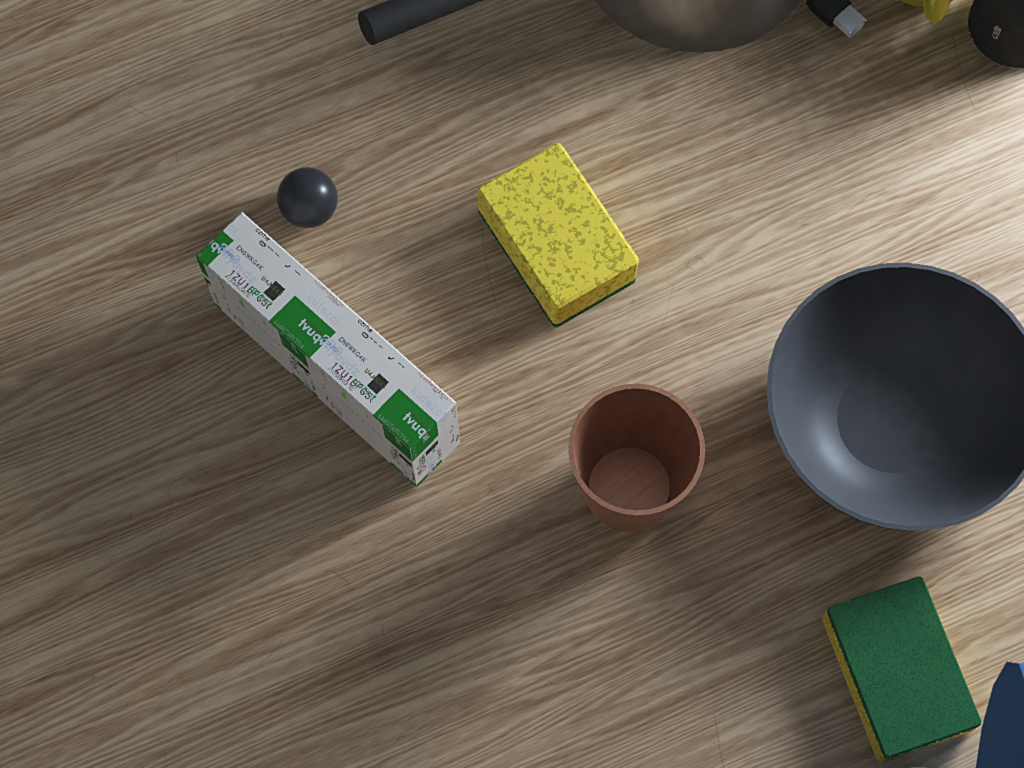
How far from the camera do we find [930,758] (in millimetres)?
1255

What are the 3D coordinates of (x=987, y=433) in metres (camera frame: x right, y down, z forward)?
(0.299, 0.031, 1.301)

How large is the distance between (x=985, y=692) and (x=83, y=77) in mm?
714

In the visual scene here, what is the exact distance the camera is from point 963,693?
4.064ft

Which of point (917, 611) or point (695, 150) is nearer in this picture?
point (917, 611)

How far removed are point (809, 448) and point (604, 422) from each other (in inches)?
5.33

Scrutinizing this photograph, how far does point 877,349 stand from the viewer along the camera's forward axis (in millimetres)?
1328

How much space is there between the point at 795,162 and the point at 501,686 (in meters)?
0.401

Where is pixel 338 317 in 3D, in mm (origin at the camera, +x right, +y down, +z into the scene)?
(-105, -40, 1251)

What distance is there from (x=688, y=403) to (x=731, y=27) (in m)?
0.255

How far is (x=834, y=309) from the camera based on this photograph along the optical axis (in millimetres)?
1307

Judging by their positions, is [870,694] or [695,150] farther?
[695,150]

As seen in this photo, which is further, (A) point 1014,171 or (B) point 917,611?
(A) point 1014,171

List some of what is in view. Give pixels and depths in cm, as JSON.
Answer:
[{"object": "ball", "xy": [307, 197], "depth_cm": 132.8}, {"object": "plug", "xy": [837, 15], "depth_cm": 139.5}]

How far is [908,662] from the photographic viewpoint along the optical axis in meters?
1.244

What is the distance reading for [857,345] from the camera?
4.348 ft

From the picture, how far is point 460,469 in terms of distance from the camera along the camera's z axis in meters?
1.312

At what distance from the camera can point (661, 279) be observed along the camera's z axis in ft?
4.432
